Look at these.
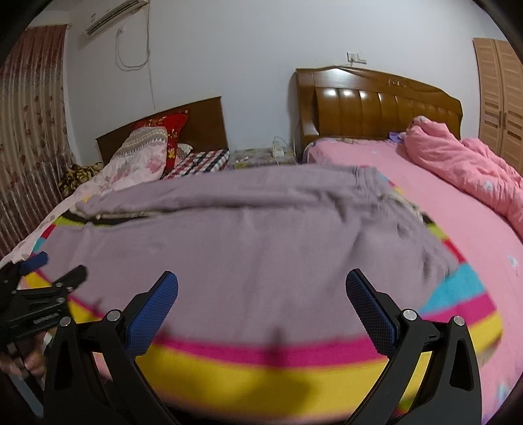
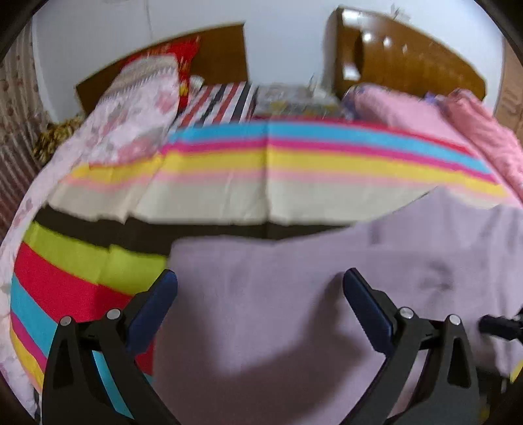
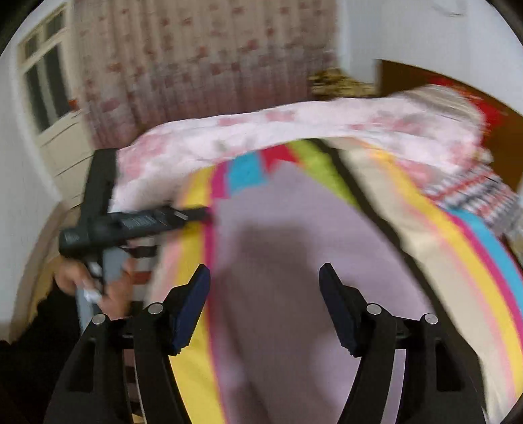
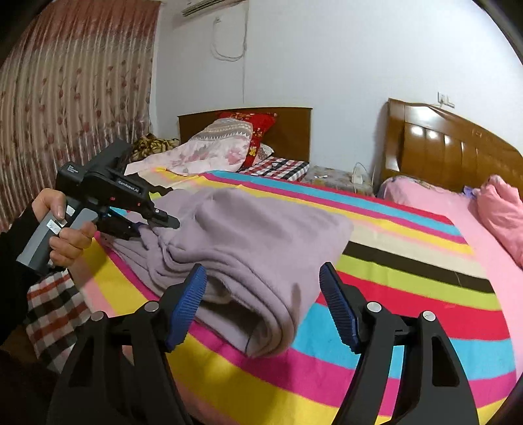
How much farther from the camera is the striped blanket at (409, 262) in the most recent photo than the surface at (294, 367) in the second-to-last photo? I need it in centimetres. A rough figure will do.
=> 13 cm
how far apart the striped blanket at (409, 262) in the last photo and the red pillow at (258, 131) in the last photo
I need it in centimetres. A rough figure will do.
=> 139 cm
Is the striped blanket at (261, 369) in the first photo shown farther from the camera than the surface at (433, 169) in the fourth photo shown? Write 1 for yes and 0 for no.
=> 0
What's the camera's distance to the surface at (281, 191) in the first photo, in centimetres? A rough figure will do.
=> 37 cm
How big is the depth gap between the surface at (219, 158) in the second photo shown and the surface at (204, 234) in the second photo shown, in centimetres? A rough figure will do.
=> 8 cm
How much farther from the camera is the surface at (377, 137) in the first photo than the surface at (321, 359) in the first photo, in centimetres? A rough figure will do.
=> 115 cm
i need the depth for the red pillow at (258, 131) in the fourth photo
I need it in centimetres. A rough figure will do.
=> 142 cm
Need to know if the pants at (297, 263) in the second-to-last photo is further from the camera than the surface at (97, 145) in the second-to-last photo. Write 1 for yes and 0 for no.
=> 0
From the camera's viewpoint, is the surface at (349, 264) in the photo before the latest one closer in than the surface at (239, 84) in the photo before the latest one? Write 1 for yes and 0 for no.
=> 1
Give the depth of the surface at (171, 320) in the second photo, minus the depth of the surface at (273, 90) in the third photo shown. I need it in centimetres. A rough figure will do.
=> -150 cm
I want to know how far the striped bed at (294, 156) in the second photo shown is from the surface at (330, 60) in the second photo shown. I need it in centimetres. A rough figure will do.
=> 129 cm
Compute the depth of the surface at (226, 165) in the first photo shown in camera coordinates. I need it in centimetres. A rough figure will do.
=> 131 cm
